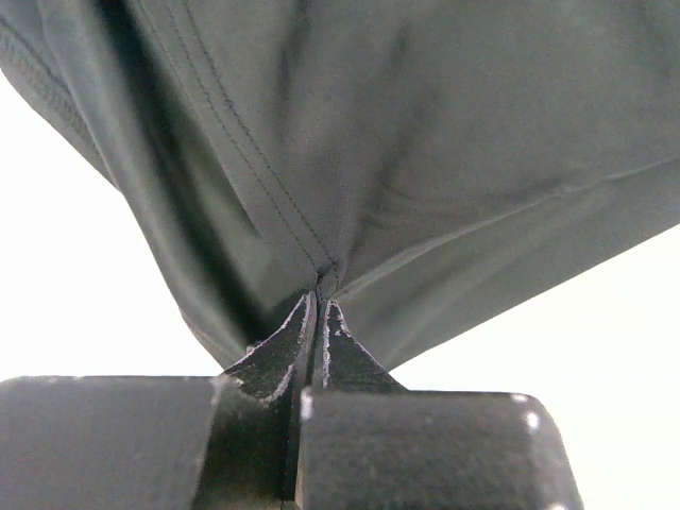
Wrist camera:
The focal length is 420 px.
What's the camera's distance to point (381, 147)? (Unit: cm)
About 19.3 centimetres from the camera.
Estimate the distance from the camera to point (397, 488). (Unit: cm)
Approximately 2.9 centimetres.
What is the distance between the camera and point (287, 154)? (Unit: cm)
It's about 18.6 centimetres away.
Does point (262, 89) or point (320, 344) sit farther from the camera?
The more distant is point (262, 89).
I'd like the distance from the camera to point (587, 134). (Unit: cm)
The depth is 20.3 centimetres.
